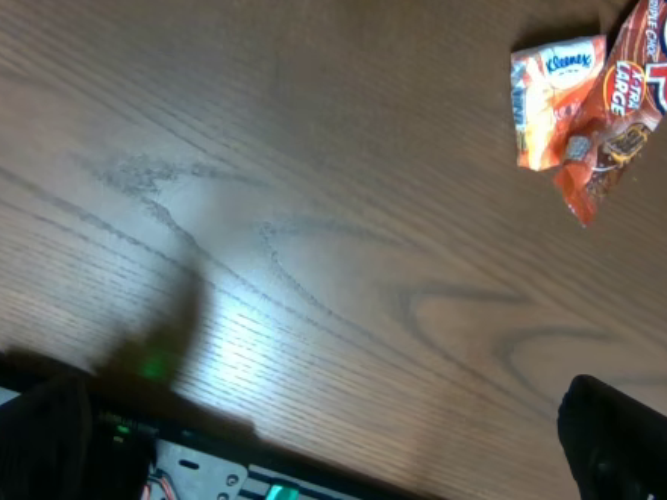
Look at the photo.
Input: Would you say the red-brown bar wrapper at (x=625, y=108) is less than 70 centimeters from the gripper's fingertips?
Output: yes
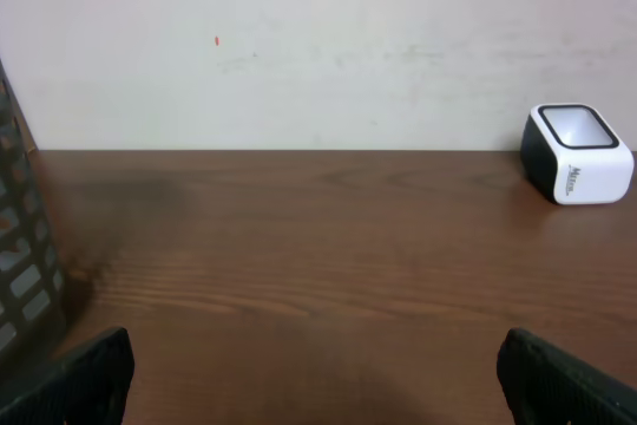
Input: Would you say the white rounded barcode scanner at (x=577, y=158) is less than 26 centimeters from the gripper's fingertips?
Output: no
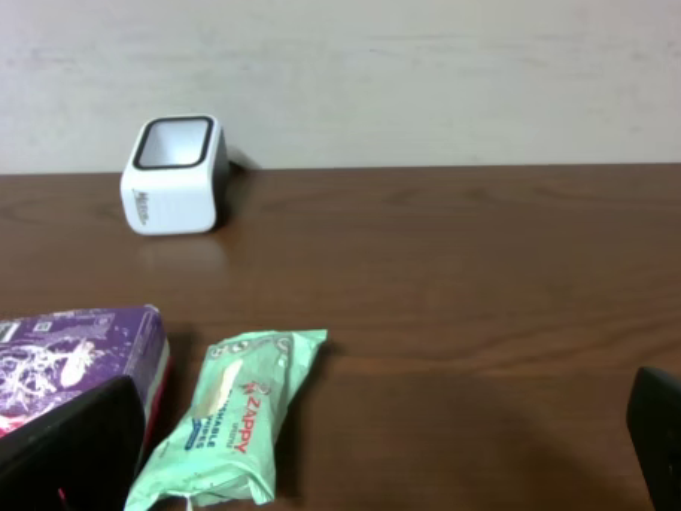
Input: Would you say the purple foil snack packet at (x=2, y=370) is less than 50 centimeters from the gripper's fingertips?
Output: yes
